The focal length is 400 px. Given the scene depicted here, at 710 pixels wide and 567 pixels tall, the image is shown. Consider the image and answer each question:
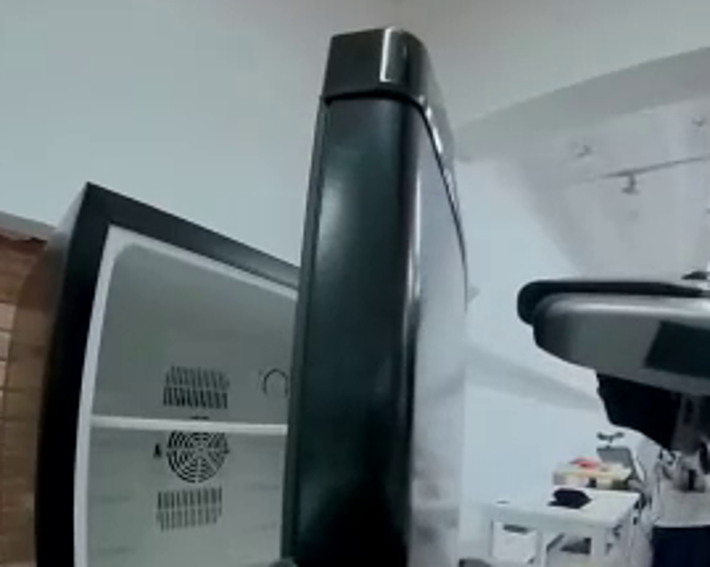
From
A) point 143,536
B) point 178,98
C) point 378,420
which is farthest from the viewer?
point 178,98

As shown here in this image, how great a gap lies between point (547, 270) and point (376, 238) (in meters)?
3.38

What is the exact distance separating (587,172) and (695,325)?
3454mm

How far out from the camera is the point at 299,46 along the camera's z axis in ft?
4.35

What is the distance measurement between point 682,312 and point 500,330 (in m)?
2.28

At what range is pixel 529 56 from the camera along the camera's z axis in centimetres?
129.8

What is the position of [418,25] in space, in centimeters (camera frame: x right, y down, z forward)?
(27.3, -121.9, 174.9)

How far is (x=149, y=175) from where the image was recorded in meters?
0.88

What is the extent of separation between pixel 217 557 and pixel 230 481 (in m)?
0.11

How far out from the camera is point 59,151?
28.86 inches

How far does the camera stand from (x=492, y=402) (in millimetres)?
2099

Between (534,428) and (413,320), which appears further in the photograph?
(534,428)

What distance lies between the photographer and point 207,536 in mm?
430

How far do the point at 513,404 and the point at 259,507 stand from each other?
86.91 inches

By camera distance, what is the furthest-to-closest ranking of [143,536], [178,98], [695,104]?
[695,104], [178,98], [143,536]

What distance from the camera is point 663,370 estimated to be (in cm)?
11.7

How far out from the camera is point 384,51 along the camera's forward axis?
11.8 centimetres

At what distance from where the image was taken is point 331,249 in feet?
0.34

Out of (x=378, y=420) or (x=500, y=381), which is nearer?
(x=378, y=420)

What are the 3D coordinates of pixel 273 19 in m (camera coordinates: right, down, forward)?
(-0.276, -0.885, 1.250)

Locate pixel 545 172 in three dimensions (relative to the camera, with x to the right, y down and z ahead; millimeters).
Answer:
(1507, -940, 3038)

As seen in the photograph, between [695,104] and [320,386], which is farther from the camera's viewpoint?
[695,104]

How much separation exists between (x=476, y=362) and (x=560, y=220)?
2.32m
